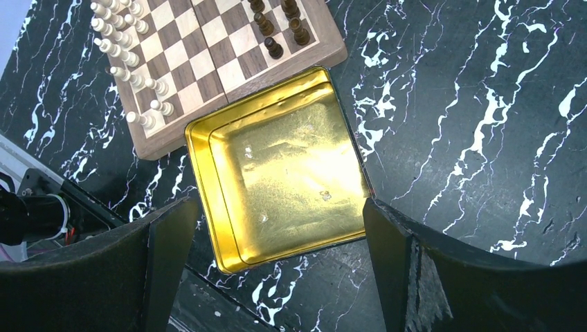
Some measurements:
the gold tin seen at 282,183 width (real) (cm): 17
the brown pawn seen at 275,50 z-depth (cm): 32
